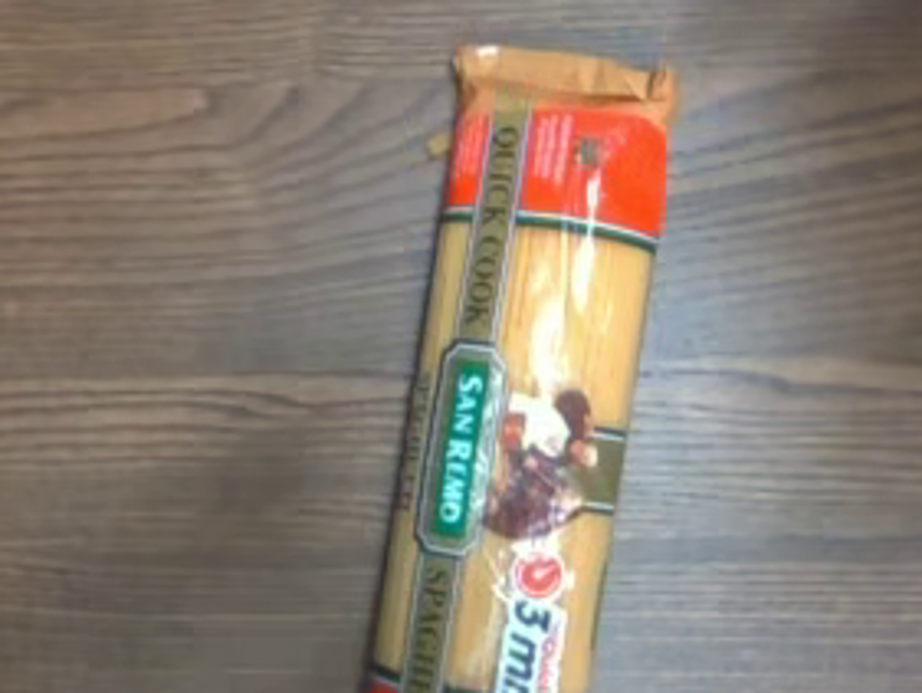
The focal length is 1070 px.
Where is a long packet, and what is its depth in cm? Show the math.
Position in the image: (516, 431)
Edge pixels: (404, 445), (618, 479)
Span in the image = sqrt((618 - 404)**2 + (479 - 445)**2) = 217 px
Real span ~ 8.3 cm
Depth = focal length * real span / span in the image = 1070 * 8.3 / 217 = 40.9 cm
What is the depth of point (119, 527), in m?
0.443
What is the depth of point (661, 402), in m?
0.434
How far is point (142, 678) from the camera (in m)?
0.438
